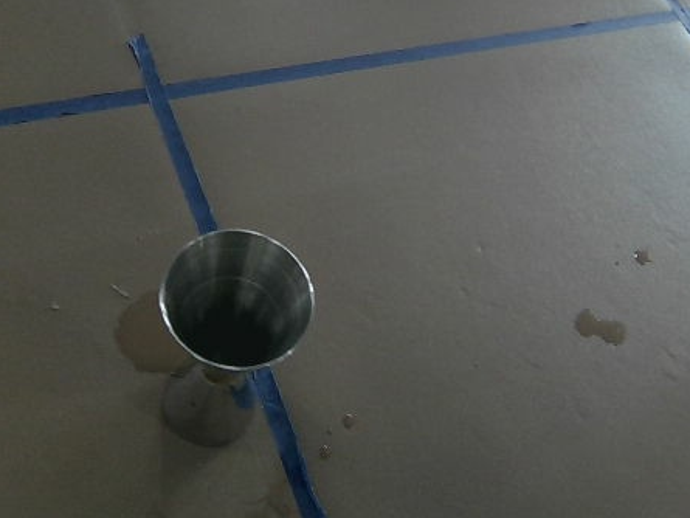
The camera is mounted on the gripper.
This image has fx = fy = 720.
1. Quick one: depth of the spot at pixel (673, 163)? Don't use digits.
eighteen inches
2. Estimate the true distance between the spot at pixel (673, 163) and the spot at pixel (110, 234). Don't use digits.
fourteen inches
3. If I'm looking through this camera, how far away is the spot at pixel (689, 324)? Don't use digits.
sixteen inches
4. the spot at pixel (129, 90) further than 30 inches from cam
no
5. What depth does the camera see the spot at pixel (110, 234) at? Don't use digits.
fourteen inches
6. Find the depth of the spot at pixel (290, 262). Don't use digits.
ten inches
